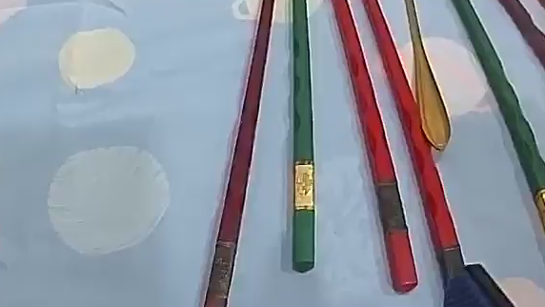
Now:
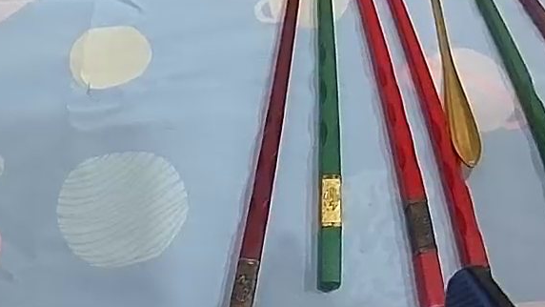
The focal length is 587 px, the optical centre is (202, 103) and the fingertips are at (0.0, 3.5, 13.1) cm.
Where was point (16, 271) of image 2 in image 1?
[10, 261]
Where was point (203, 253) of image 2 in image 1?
[185, 239]
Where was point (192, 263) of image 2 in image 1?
[175, 249]
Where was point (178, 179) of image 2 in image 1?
[160, 170]
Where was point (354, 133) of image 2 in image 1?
[328, 121]
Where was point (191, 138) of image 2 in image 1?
[172, 132]
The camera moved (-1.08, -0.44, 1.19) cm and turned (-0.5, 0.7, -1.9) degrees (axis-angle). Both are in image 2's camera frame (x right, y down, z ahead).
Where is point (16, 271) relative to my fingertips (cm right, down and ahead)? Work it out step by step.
Match in image 1: (10, 261)
Lens distortion: large, but it has little effect on this depth
Without the rotation = (10, 261) rotated by (0.5, -0.7, 1.9) degrees = (-3, 250)
Shift in y = 250 − 271 = -21 px
Pixels from centre = 250 − 103 = 147 px
Depth = (focal length × move down − pixels from centre × move ahead) ÷ shift = (587 × (-0.44) − 147 × 1.19) ÷ (-21) = (-258.28 − 174.93) ÷ (-21) = -433.21 ÷ (-21) = 20.6 cm
Right of the camera ≈ -7.0 cm
Down from the camera ≈ 6.3 cm
From the fingertips = (right, down, depth) − fingertips = (-7.0, 6.3, 20.6) − (0.0, 3.5, 13.1) = (-7.0, 2.8, 7.5) cm
Would closing now pinch that exact spot? no
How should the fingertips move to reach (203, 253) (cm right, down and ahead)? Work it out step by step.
Match in image 1: (185, 239)
Lens distortion: small
Without the rotation = (185, 239) rotated by (0.5, -0.7, 1.9) degrees = (173, 233)
Shift in x = 173 − 203 = -30 px
Pixels from centre = 173 − 202 = -29 px
Depth = (focal length × move right − pixels from centre × move ahead) ÷ shift = (587 × (-1.08) − (-29) × 1.19) ÷ (-30) = (-633.96 − (-34.51)) ÷ (-30) = -599.45 ÷ (-30) = 20.0 cm
Right of the camera = (x − centre x) × depth ÷ focal length = (203 − 202) × 20.0 ÷ 587 = 0.0 cm
Down from the camera = (y − centre y) × depth ÷ focal length = (253 − 103) × 20.0 ÷ 587 = 5.1 cm
From the fingertips = (right, down, depth) − fingertips = (0.0, 5.1, 20.0) − (0.0, 3.5, 13.1) = (0.0, 1.6, 6.9) cm
Would closing now pinch that exact spot? no
